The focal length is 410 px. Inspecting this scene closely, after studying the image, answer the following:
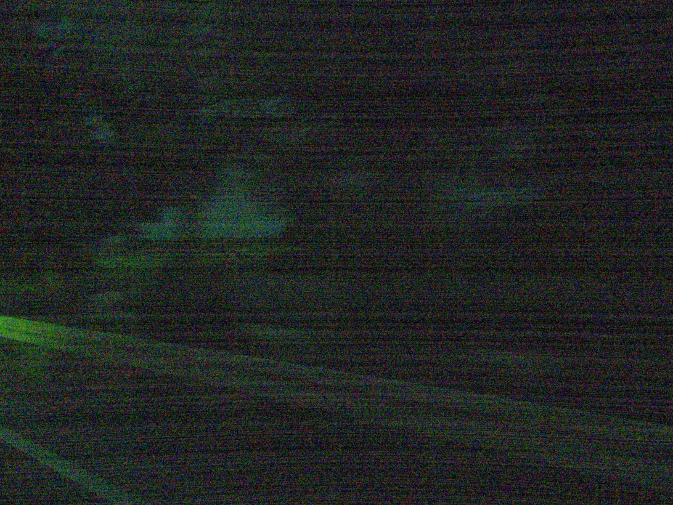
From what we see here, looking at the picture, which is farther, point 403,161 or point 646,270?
point 403,161

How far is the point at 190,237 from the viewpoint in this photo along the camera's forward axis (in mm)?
8571

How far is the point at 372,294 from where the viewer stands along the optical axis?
16.7 feet

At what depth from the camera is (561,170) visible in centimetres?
420

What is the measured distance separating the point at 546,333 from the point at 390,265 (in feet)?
6.14

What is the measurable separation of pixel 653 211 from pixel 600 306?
944mm

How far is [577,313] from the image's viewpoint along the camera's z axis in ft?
13.0

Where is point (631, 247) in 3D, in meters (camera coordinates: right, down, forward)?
(2.64, -0.05, 3.53)

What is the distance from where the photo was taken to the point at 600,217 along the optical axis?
3.84 metres

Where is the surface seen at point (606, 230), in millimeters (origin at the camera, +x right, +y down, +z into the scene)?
(2669, -209, 3924)

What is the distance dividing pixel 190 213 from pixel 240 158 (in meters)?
1.48

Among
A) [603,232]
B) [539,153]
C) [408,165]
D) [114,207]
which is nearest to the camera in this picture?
[603,232]

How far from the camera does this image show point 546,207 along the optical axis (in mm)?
4134

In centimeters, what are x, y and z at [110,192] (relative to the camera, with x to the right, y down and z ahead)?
(-667, -171, 1275)

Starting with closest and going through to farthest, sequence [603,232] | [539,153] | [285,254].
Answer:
[603,232], [539,153], [285,254]

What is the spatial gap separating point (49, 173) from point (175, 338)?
21.6 ft

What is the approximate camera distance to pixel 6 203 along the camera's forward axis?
519 inches

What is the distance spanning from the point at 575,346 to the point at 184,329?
915 centimetres

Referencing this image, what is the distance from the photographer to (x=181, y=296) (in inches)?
317

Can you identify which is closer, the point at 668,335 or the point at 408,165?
the point at 668,335

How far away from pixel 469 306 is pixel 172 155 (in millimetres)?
6415

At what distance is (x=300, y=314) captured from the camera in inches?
618

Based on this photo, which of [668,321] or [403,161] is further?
[403,161]
